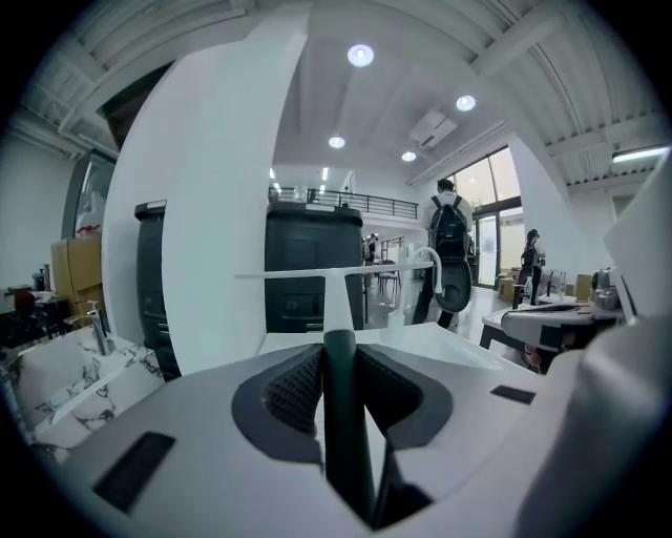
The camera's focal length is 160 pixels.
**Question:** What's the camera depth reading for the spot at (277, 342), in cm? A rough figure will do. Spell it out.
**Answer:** forty-eight centimetres

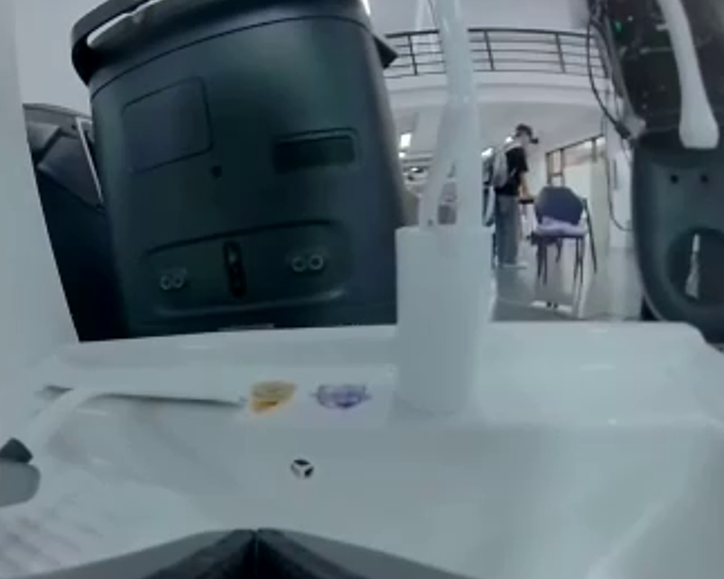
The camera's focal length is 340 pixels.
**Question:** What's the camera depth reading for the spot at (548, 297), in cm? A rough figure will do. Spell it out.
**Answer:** two hundred forty centimetres

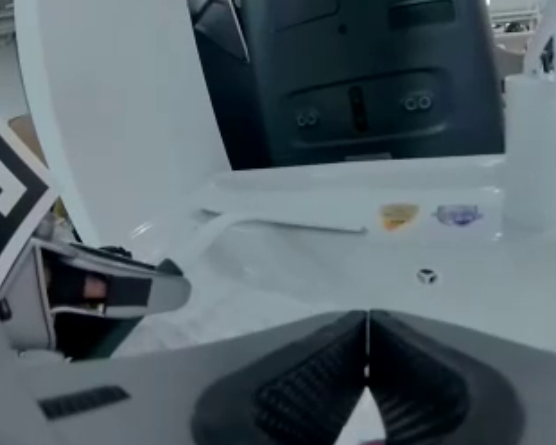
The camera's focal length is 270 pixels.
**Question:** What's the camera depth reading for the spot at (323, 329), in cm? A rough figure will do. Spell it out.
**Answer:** ten centimetres

